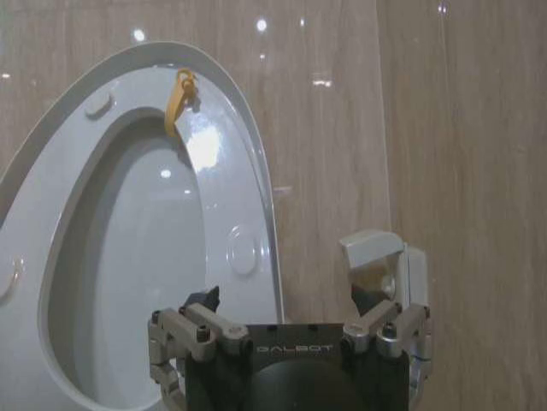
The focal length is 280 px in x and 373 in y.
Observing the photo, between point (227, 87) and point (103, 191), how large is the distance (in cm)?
21.9

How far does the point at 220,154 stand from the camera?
372 millimetres

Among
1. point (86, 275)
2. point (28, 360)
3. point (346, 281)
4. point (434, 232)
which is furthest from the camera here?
point (346, 281)

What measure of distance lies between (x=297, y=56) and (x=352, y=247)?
0.379 meters

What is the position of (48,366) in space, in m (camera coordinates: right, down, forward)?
(-0.265, 0.135, 0.314)

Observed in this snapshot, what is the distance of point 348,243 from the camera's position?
1.733 ft

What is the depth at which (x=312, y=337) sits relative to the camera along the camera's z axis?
0.477 feet

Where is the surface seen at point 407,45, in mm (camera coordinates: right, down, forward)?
(250, -239, 534)

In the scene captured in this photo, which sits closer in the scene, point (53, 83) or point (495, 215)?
point (495, 215)

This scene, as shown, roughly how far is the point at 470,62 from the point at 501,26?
5.2cm

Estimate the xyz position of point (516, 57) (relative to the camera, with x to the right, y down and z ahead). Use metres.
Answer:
(0.257, -0.123, 0.298)

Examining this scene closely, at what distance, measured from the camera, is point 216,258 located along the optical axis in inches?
12.70

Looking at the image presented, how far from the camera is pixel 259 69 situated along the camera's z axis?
0.675 meters

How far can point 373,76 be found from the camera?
66.0 centimetres

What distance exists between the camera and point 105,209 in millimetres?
409

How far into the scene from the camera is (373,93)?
655 mm

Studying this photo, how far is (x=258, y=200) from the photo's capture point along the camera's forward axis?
1.108 ft

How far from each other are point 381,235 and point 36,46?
0.856 meters

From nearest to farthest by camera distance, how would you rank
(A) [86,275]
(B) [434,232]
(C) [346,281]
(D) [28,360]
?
(D) [28,360] → (A) [86,275] → (B) [434,232] → (C) [346,281]

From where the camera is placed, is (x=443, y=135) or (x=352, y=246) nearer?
(x=443, y=135)

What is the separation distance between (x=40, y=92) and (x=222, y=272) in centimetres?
65.7

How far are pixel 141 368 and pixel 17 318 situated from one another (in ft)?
0.472

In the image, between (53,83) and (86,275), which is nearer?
(86,275)
